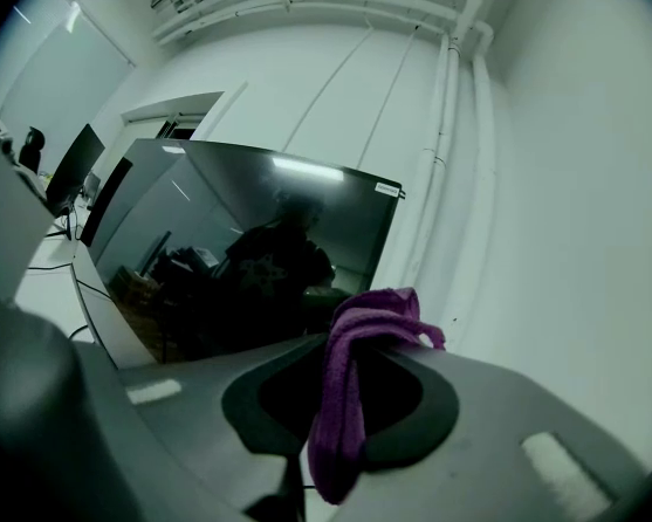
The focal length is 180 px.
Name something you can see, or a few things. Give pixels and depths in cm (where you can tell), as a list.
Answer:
- monitor (239, 261): 15.8 cm
- cloth (351, 382)

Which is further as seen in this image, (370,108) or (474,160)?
(370,108)

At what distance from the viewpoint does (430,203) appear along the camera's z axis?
1.503ft

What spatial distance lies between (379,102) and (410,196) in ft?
1.699

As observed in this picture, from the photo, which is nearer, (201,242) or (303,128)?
(201,242)

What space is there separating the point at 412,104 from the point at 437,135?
0.273m

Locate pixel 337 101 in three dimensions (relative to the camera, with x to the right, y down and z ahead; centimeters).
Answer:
(3.8, -70.3, 60.3)

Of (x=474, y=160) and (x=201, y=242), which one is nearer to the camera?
(x=201, y=242)

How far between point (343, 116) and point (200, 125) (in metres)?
0.748

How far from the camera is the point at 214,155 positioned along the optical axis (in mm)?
194

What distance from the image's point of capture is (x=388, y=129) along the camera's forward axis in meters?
0.564

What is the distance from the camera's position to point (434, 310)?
463 millimetres

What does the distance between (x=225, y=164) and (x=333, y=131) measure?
58.7cm

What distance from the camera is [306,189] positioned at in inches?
6.47

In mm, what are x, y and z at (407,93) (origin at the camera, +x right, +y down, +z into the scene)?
(370, -780, 560)

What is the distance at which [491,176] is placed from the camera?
42.2 cm

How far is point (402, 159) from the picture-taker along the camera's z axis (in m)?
0.550

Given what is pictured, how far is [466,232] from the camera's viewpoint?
0.452 m
